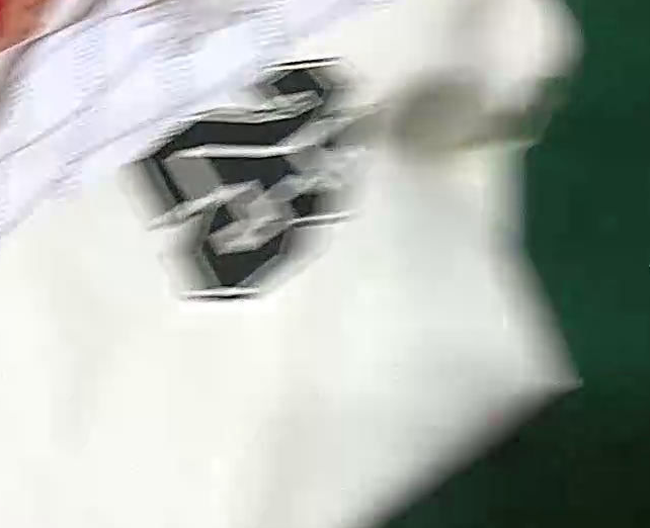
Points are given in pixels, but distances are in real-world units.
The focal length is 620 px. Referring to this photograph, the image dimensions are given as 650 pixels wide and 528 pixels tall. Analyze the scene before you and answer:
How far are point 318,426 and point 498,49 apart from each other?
19.7cm

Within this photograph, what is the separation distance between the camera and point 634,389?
18.5cm

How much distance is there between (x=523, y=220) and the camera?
0.234 meters

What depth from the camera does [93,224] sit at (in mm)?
297

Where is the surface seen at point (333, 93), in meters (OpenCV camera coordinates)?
(0.005, -0.084, 0.297)

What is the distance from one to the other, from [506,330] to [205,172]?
159 mm

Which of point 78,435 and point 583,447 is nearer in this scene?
point 583,447

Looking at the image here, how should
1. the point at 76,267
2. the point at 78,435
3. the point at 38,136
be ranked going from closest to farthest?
the point at 78,435 → the point at 76,267 → the point at 38,136

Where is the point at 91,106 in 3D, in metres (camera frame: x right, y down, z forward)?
(-0.135, -0.097, 0.343)

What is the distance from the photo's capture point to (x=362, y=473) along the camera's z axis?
0.205 metres

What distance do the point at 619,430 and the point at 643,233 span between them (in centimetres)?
7.8

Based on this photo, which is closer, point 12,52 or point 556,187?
point 556,187

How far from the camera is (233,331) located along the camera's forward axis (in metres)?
0.248

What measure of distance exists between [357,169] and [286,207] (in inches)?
1.40

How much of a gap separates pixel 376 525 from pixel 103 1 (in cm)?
39.9

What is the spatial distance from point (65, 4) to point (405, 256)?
34.8cm

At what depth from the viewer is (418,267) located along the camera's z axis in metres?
0.240

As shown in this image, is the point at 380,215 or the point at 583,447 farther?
the point at 380,215

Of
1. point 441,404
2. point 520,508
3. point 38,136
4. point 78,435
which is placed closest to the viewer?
point 520,508

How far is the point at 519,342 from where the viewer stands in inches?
8.26

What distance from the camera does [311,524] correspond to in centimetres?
20.1

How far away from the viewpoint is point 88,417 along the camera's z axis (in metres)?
0.245

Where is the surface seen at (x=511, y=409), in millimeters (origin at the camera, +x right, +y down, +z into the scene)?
(63, 47, 198)
